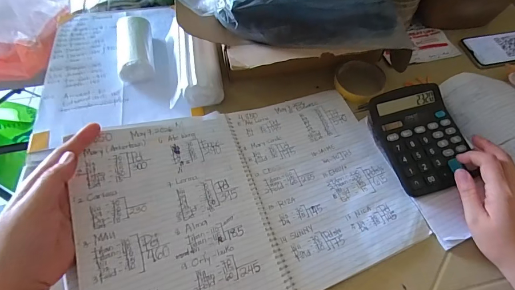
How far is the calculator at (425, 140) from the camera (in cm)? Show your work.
Edge pixels: (393, 90), (445, 189)
True size ~ 15.5 cm
Apparent size = sqrt((445 - 393)**2 + (189 - 90)**2) = 112 px
Focal length ~ 320 px
Depth = focal length * true size / apparent size = 320 * 15.5 / 112 = 44.3 cm
